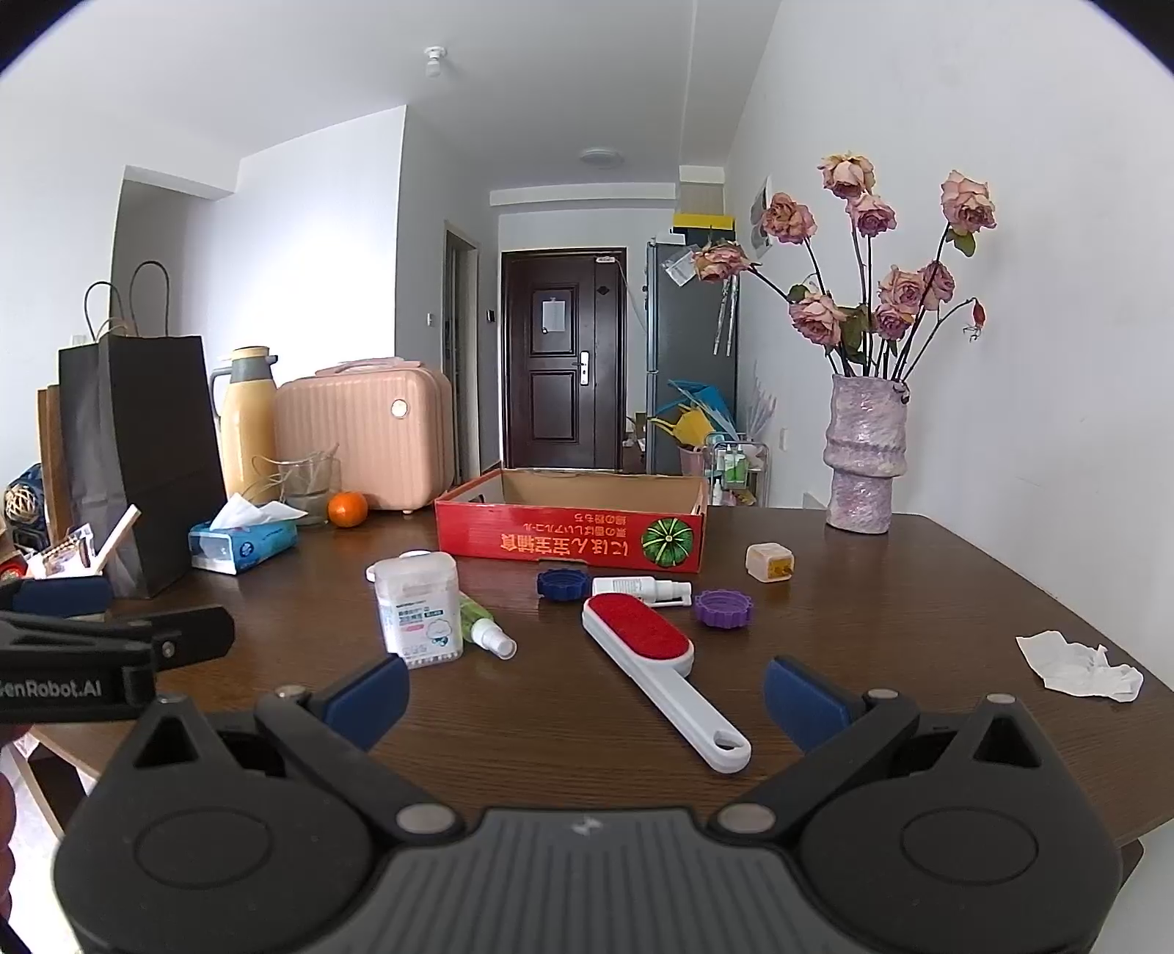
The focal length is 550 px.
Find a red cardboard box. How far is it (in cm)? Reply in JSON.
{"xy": [633, 521], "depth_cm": 60.9}
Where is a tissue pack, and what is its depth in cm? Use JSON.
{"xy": [234, 551], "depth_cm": 58.0}
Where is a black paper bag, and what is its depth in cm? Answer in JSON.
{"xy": [136, 405], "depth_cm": 48.3}
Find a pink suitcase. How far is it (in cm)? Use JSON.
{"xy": [385, 412], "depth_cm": 80.2}
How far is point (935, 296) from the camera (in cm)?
59.7
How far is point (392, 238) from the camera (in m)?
2.660
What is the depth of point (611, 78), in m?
2.243
